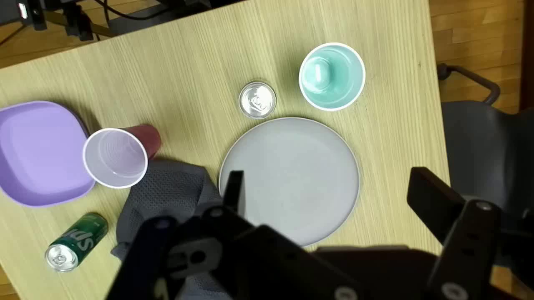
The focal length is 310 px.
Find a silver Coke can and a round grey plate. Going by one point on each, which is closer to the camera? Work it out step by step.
Silver Coke can: at (257, 100), depth: about 44.3 cm
Round grey plate: at (296, 179), depth: about 58.5 cm
Comparison: 44.3 < 58.5
Answer: silver Coke can
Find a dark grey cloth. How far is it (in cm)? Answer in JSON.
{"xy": [167, 191], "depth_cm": 55.0}
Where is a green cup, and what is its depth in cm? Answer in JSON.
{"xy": [332, 77], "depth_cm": 53.8}
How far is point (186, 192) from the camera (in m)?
0.557
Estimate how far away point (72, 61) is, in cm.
52.6
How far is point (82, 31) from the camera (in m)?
0.528
